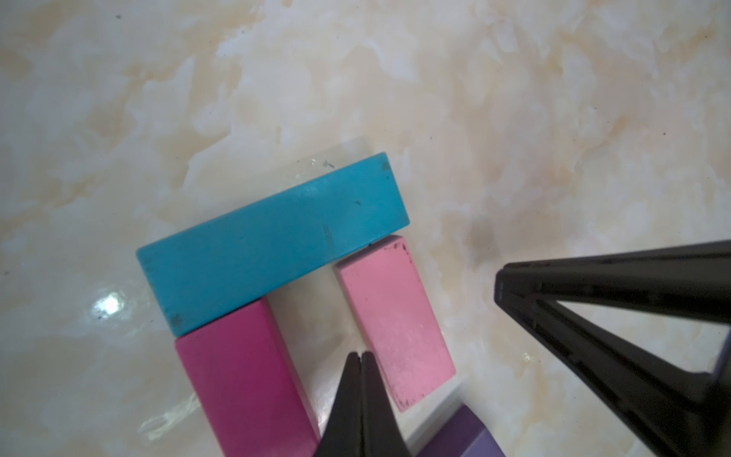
How far away does the pale pink block @ (395, 320) sit from the point where this was shot (mm)? Just the number.
Answer:
101
how far away is the long magenta block @ (237, 375) from the camera in this shot
Give it in mm. Just the number.
Answer:
87
Give me the depth of the spot at pixel (229, 295). Give it in mm. Just the number.
Answer:
86
